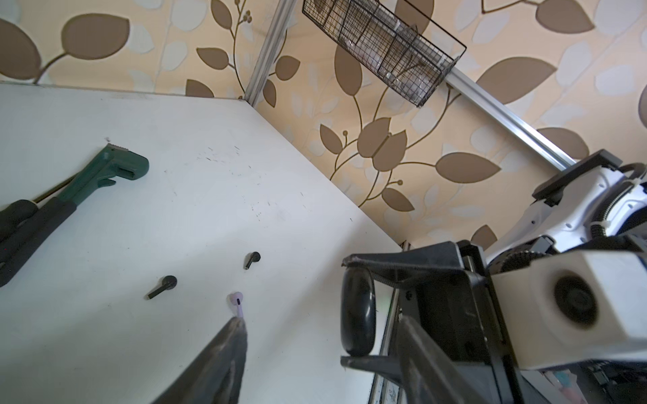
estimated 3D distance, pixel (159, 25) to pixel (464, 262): 68 centimeters
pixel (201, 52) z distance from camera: 59 centimeters
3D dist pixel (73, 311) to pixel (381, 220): 71 centimeters
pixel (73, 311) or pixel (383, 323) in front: pixel (73, 311)
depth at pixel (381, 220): 78 centimeters
